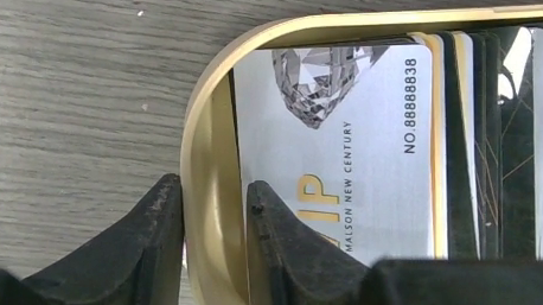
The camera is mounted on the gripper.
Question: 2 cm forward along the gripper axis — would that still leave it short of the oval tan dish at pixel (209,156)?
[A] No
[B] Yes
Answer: A

